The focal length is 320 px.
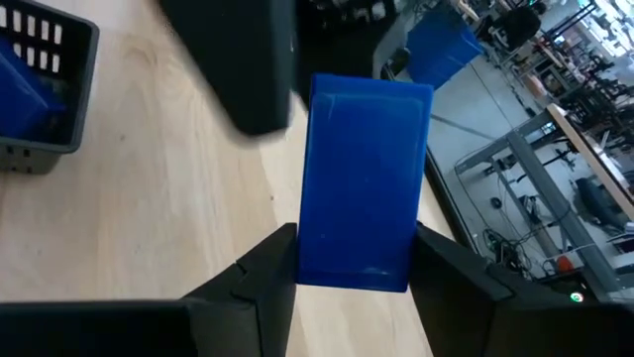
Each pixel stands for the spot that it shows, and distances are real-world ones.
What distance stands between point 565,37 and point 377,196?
4451mm

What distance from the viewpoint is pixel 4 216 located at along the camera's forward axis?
0.571 ft

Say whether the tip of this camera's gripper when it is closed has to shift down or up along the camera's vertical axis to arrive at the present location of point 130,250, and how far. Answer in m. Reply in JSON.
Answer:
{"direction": "down", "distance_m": 0.026}

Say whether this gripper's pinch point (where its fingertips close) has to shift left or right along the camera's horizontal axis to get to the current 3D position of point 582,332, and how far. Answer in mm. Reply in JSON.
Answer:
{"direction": "right", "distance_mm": 23}

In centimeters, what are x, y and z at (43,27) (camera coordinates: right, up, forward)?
(-17.5, 9.7, 20.1)

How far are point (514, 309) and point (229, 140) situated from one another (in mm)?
276

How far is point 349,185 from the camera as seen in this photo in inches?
3.63

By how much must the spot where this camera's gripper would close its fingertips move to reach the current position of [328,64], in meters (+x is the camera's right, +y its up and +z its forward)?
(-0.007, 0.067, 0.026)

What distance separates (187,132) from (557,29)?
14.435 feet

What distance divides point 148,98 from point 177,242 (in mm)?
125

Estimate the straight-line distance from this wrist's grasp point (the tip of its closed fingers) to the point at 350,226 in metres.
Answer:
0.017

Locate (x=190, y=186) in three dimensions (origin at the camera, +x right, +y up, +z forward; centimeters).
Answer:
(-10.1, -0.5, 25.0)

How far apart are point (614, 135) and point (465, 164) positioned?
1.472 metres

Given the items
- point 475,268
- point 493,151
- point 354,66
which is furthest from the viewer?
point 493,151

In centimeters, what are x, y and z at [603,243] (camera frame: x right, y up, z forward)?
(189.7, -41.7, 210.8)

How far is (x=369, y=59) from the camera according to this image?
0.422ft

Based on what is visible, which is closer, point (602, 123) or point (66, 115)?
point (66, 115)

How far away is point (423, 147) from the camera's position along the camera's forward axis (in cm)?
9.1

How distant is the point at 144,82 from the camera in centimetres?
26.8

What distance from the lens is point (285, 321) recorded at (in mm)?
83

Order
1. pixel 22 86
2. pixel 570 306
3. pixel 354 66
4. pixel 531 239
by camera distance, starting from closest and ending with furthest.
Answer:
1. pixel 570 306
2. pixel 354 66
3. pixel 22 86
4. pixel 531 239

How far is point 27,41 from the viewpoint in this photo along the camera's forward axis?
0.657 ft

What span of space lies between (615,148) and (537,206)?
0.969 meters

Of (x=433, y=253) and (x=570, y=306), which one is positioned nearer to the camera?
(x=570, y=306)

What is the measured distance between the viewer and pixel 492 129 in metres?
3.459

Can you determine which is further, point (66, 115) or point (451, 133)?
point (451, 133)

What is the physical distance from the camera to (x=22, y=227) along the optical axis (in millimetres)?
176
